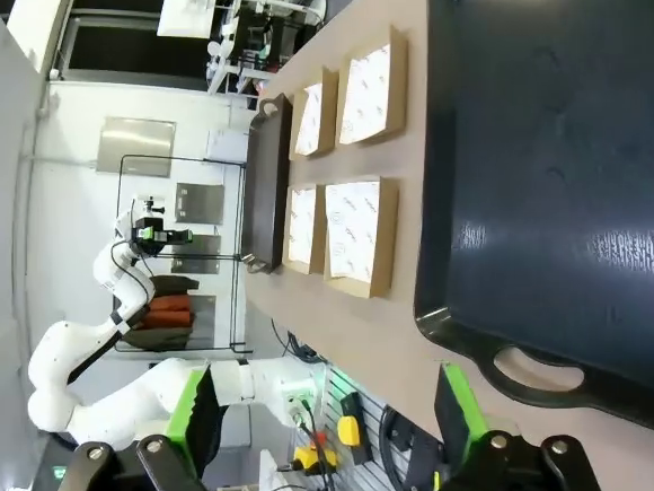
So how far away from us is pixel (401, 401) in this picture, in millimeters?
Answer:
447 millimeters
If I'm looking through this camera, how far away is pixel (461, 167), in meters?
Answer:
0.373 meters
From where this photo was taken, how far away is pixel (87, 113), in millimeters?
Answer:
3631 millimeters
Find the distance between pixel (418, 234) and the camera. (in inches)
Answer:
17.4 inches
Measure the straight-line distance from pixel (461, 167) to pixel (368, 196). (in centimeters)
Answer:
14.8 centimeters
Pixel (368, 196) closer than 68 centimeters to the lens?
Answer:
yes
